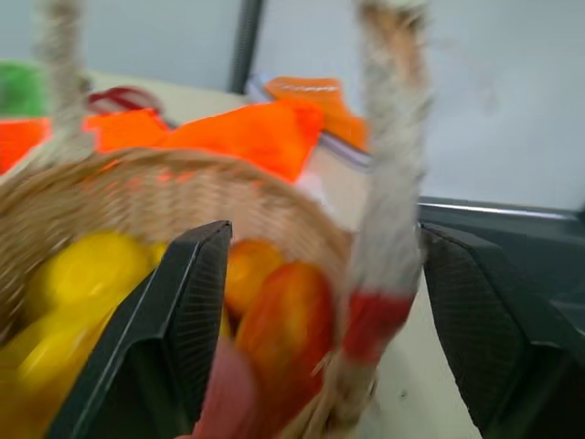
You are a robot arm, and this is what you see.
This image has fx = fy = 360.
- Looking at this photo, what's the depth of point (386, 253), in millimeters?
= 80
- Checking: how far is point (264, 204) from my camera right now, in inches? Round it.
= 10
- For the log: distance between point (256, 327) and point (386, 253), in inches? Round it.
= 5
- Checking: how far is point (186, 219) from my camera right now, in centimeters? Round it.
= 25
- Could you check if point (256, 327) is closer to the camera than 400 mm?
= Yes.
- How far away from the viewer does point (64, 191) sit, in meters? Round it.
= 0.20
